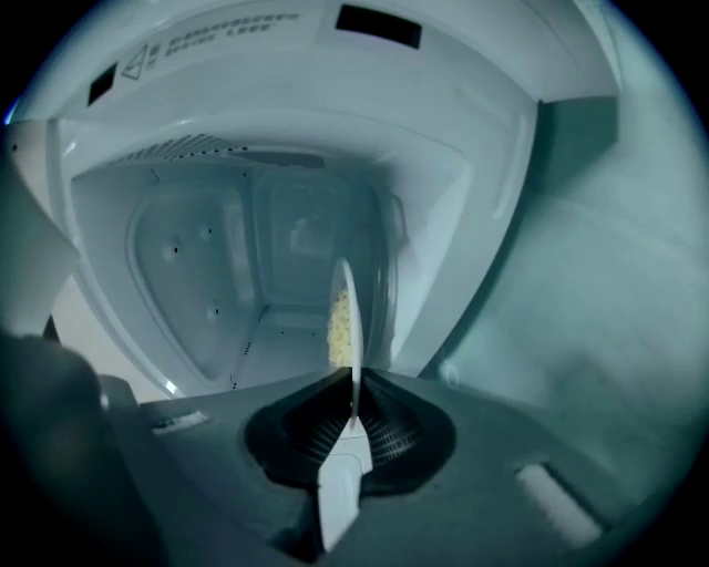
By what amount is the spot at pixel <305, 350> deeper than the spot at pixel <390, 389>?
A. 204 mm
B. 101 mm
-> A
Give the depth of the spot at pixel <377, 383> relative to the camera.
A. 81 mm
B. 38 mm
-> A
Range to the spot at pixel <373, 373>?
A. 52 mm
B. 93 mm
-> B
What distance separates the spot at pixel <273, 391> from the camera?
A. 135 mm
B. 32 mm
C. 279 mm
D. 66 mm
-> D
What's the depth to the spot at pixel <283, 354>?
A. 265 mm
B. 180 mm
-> A
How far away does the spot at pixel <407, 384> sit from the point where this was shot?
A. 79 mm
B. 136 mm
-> A
